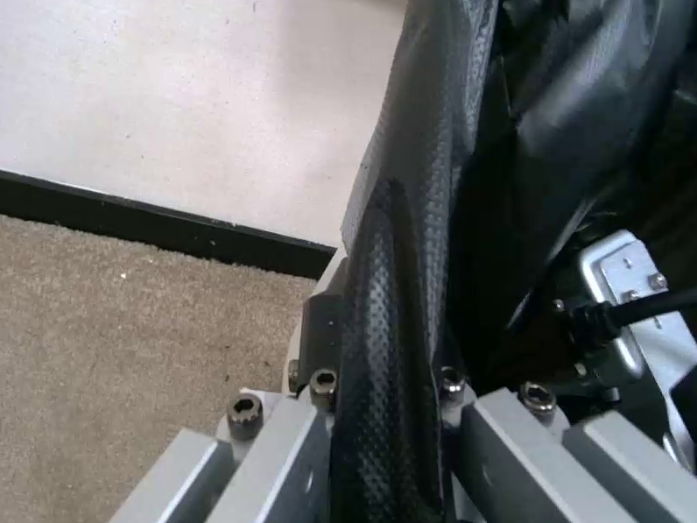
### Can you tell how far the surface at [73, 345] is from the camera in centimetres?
49.2 centimetres

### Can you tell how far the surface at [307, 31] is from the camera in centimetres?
46.7 centimetres

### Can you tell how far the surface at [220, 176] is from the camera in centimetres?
56.0 centimetres

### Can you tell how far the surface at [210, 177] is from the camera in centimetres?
55.9 centimetres

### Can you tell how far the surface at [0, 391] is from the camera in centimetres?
44.0 centimetres

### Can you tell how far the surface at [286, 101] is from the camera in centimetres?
51.2 centimetres

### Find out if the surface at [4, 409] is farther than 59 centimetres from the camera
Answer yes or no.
No

